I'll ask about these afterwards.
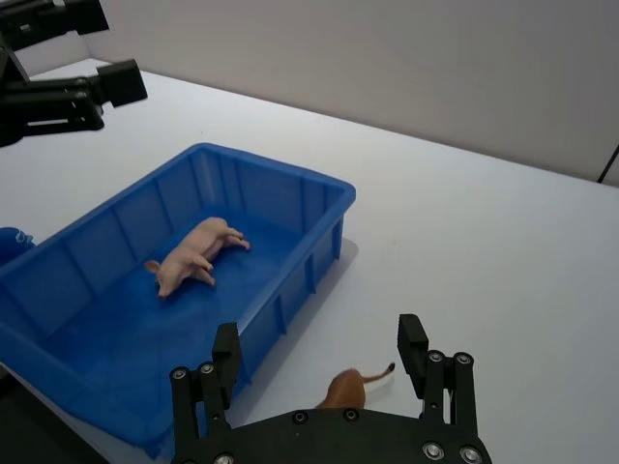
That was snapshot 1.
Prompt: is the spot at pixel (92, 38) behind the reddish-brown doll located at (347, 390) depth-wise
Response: Yep.

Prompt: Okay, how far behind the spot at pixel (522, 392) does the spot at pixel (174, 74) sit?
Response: Approx. 464 mm.

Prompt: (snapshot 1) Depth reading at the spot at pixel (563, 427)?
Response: Approx. 244 mm.

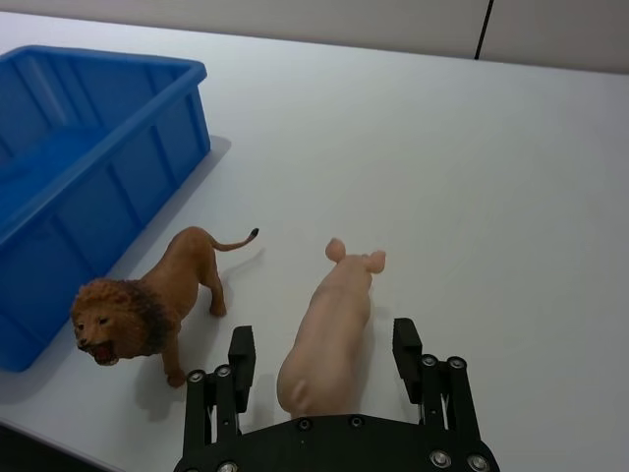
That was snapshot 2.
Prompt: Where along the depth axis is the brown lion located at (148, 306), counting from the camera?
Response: Approx. 156 mm.

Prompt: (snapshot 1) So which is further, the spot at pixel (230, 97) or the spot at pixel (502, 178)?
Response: The spot at pixel (230, 97).

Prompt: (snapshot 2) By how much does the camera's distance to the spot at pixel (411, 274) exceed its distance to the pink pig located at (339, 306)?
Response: Approx. 63 mm.

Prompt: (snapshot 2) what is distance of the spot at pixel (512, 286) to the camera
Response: Approx. 229 mm.

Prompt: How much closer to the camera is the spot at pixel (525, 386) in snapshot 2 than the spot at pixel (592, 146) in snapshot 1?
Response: 245 mm.

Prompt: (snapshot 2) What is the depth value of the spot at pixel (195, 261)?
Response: Approx. 195 mm.

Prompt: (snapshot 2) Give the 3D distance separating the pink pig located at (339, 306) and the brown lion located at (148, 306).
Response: Approx. 81 mm.

